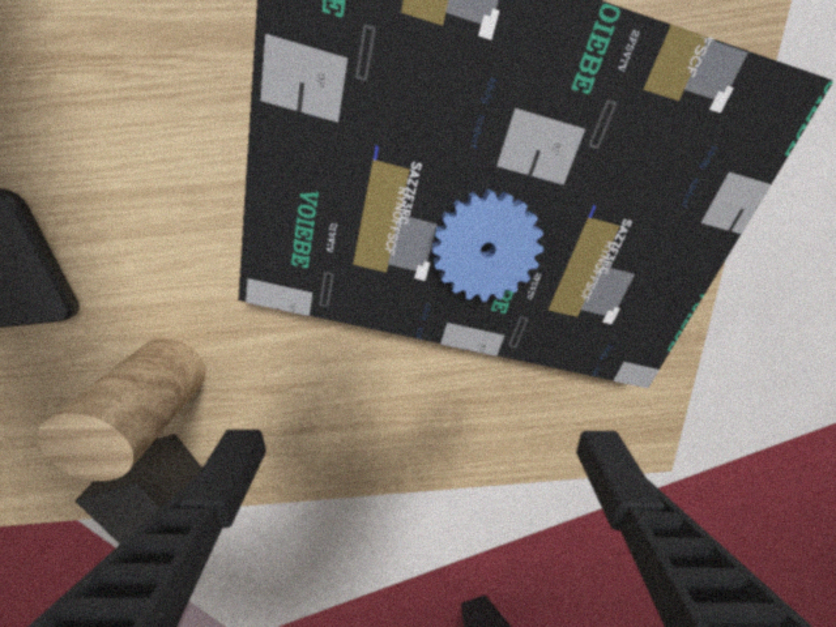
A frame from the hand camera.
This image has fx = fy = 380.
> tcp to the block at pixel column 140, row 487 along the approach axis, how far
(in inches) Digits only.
3.0
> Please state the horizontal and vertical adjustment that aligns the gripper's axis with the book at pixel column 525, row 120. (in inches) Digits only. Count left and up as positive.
[-1.8, +3.0]
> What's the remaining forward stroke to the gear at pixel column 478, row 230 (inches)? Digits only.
4.0
